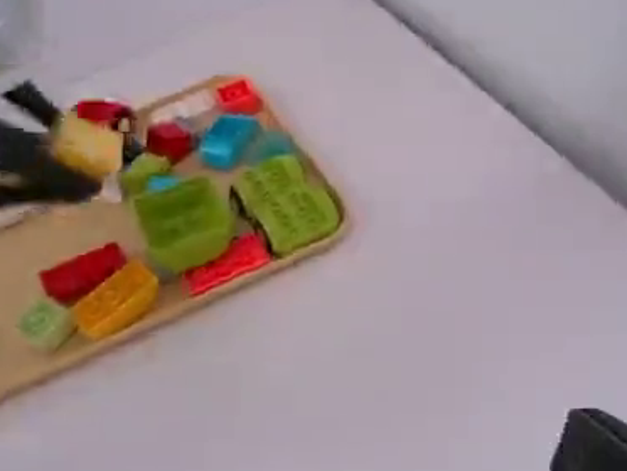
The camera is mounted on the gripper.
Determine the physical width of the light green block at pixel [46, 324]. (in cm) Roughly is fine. About 3 centimeters across.
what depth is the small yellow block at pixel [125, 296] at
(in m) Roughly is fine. 0.49 meters from the camera.
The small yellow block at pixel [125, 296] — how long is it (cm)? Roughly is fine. I make the small yellow block at pixel [125, 296] about 7 centimeters.
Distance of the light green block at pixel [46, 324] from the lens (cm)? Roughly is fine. It's about 48 centimeters away.
